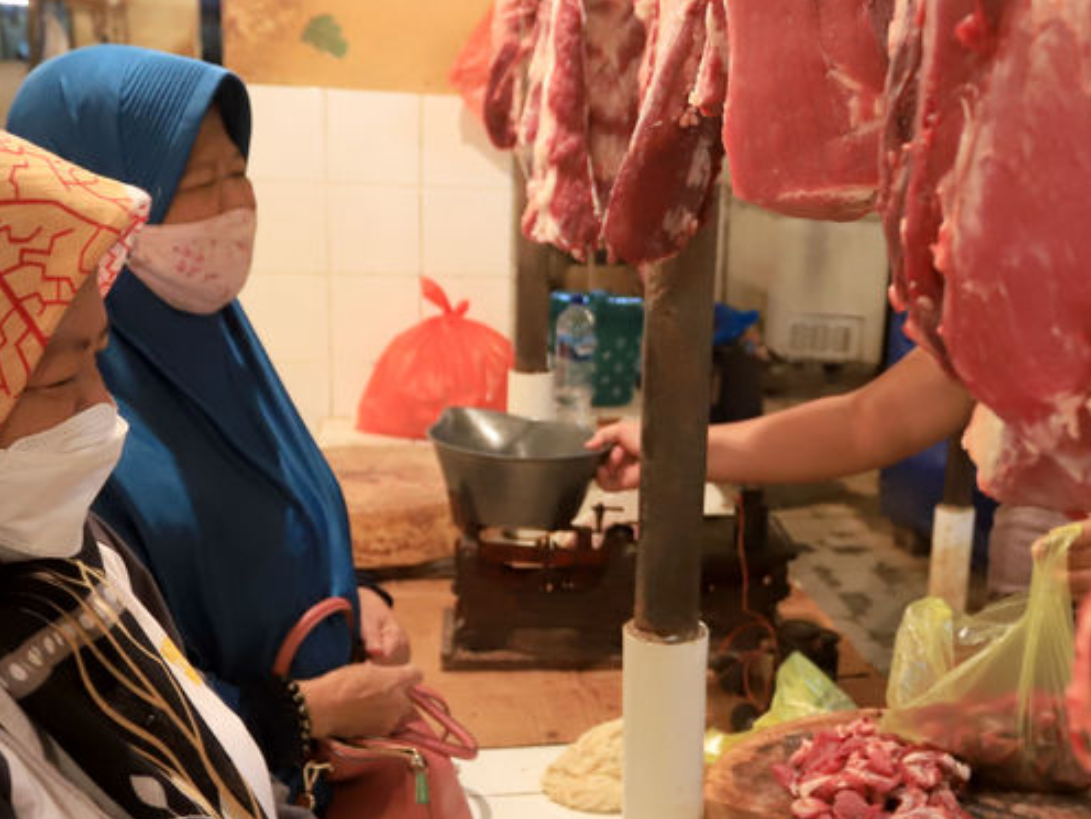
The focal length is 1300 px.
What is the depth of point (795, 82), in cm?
86.7
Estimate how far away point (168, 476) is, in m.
1.299
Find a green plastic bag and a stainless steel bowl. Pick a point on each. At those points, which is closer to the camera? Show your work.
Green plastic bag: at (997, 681), depth ~ 132.1 cm
Stainless steel bowl: at (511, 470), depth ~ 171.1 cm
Comparison: 132.1 < 171.1
Answer: green plastic bag
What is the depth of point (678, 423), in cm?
114.5
